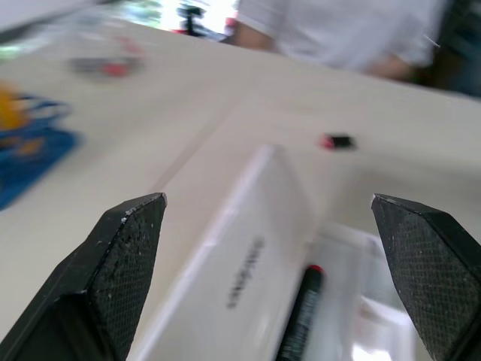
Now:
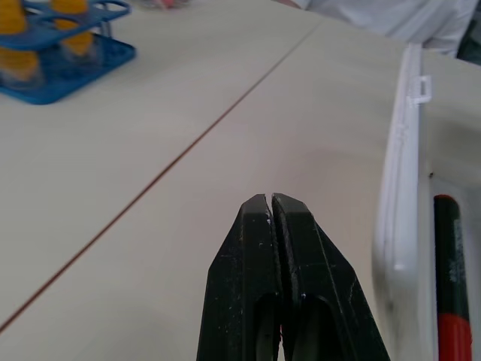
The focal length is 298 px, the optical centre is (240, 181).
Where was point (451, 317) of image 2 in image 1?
out of view
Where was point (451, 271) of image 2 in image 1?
[285, 347]
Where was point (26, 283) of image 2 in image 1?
out of view
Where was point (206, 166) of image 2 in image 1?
hidden
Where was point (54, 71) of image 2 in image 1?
[8, 177]
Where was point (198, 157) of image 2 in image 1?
hidden
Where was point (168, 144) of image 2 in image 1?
hidden
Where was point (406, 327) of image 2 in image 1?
out of view
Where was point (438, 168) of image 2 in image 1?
[330, 228]
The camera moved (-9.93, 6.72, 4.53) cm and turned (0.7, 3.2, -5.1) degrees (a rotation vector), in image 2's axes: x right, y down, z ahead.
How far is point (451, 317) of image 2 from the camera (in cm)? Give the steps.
Match in image 1: out of view, so can't triangulate
Depth ~ 13.5 cm
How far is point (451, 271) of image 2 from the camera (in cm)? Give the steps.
Match in image 1: (285, 347)
Lens distortion: small
Corrected for the turn = (285, 347) rotated by (-0.7, -3.2, 5.1) degrees = (253, 353)
Shift in x = 253 - 451 = -198 px
Pixels from centre = 253 - 240 = 13 px
Depth = (focal length * move right - pixels from centre * move ahead) / shift = (298 * (-9.93) - 13 * 4.53) / (-198) = (-2959.14 - 58.89) / (-198) = -3018.03 / (-198) = 15.2 cm
